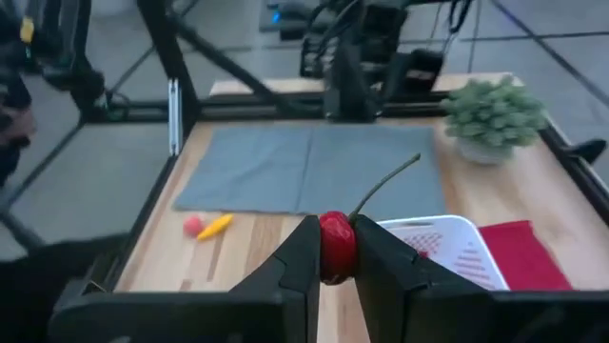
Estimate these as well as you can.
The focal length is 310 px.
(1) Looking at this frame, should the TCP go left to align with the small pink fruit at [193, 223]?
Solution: Yes
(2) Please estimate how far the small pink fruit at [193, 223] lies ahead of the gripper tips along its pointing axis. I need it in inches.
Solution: 13.1 inches
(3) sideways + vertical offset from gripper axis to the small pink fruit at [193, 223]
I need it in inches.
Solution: 7.4 inches left; 7.5 inches down
